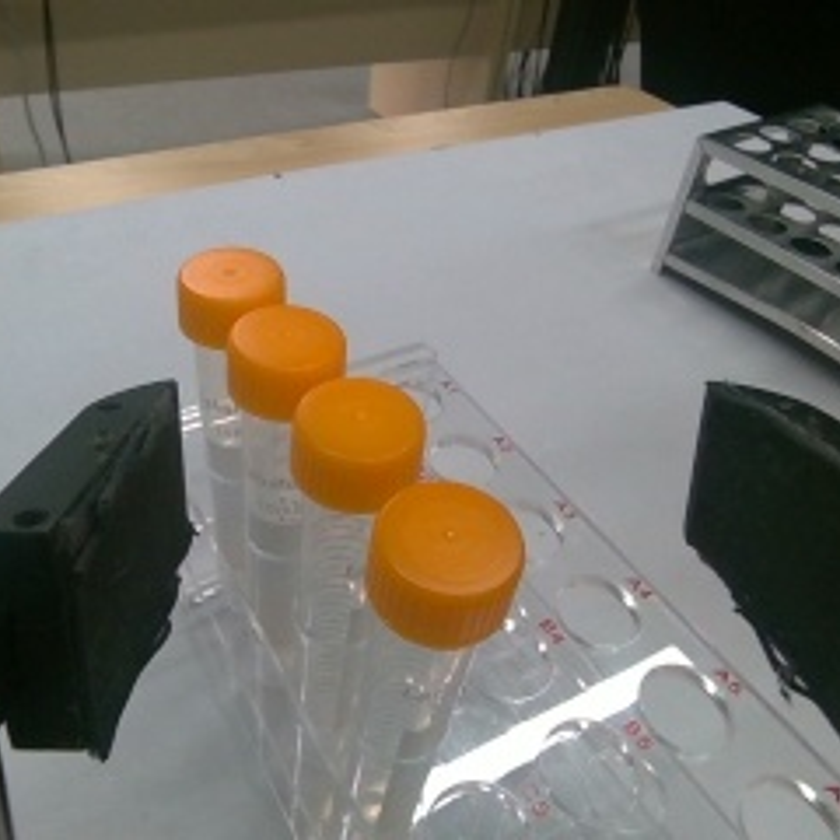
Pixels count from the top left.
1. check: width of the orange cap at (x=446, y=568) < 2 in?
yes
